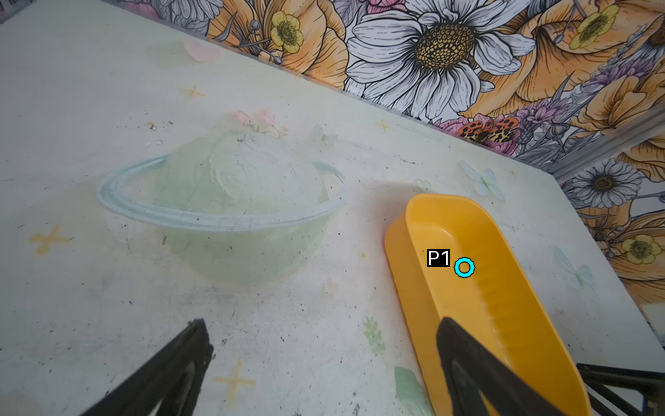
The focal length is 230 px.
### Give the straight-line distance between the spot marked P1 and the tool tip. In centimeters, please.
33.8 centimetres

